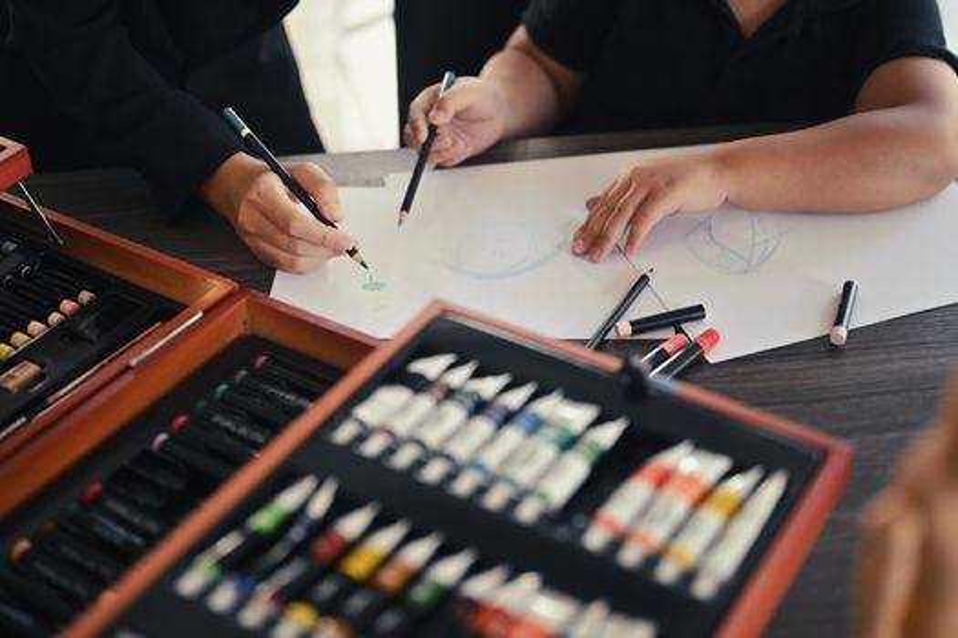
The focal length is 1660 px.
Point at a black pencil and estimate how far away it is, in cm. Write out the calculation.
Pixel: (283, 174)
Edges: (223, 110), (367, 268)
Span in pixels = √((367 − 223)² + (268 − 110)²) = 214 px
Actual span ≈ 16.7 cm
Depth = focal length × actual span / span in pixels = 1660 × 16.7 / 214 = 129.5 cm
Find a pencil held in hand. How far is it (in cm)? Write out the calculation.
Pixel: (424, 155)
Edges: (400, 226), (451, 72)
Span in pixels = √((451 − 400)² + (226 − 72)²) = 162 px
Actual span ≈ 14.7 cm
Depth = focal length × actual span / span in pixels = 1660 × 14.7 / 162 = 150.6 cm
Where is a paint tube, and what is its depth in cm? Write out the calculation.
Pixel: (243, 538)
Edges: (179, 593), (316, 478)
Span in pixels = √((316 − 179)² + (593 − 478)²) = 179 px
Actual span ≈ 9.6 cm
Depth = focal length × actual span / span in pixels = 1660 × 9.6 / 179 = 89.0 cm
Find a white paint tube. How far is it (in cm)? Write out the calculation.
Pixel: (739, 536)
Edges: (697, 596), (783, 471)
Span in pixels = √((783 − 697)² + (596 − 471)²) = 152 px
Actual span ≈ 8.1 cm
Depth = focal length × actual span / span in pixels = 1660 × 8.1 / 152 = 88.5 cm
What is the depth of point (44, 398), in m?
1.103
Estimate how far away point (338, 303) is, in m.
1.287
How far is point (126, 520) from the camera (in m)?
1.014
